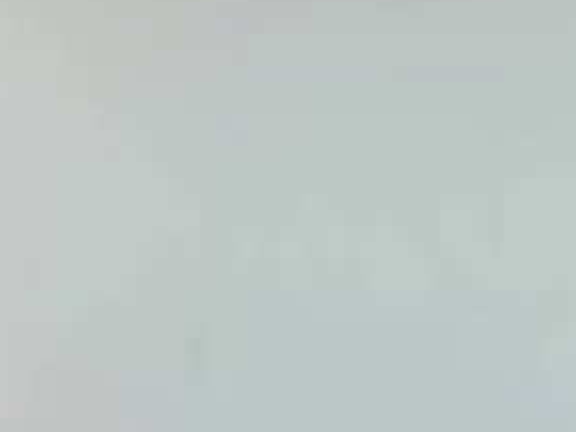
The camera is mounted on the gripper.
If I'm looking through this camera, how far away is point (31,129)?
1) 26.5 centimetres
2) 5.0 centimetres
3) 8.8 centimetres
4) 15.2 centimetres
1)
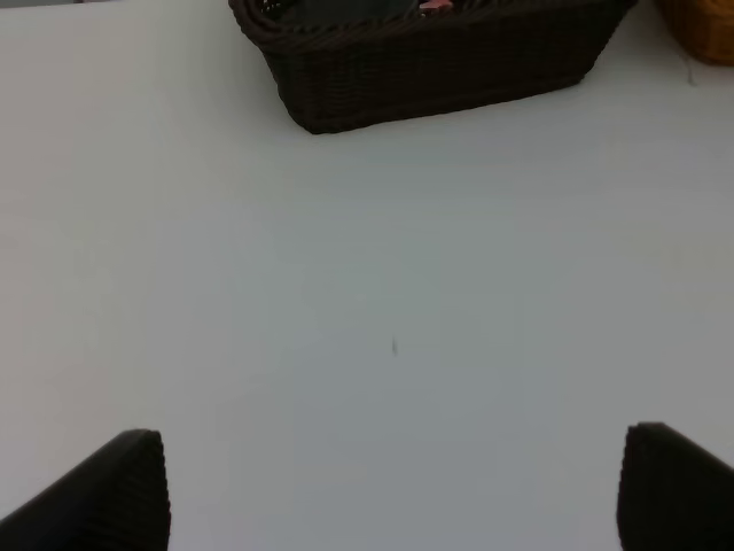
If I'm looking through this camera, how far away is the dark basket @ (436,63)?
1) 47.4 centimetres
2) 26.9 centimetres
1)
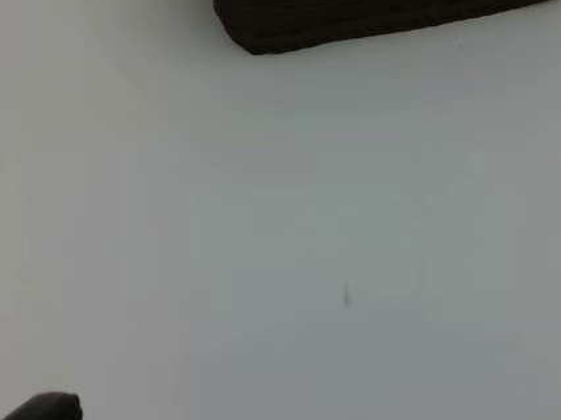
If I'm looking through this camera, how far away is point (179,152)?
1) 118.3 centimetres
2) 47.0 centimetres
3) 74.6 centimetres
2)
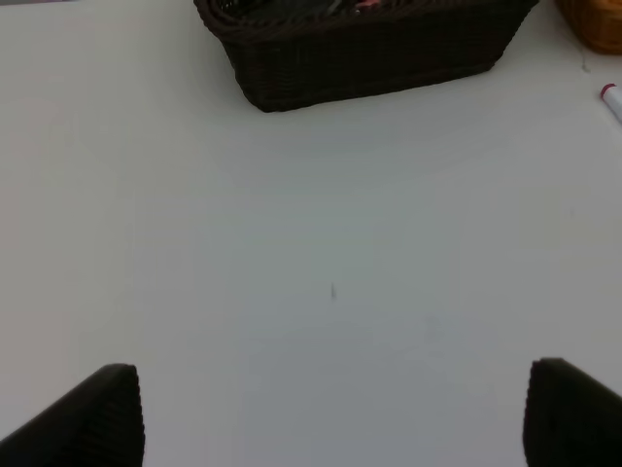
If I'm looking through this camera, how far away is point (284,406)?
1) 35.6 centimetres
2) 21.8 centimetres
1)
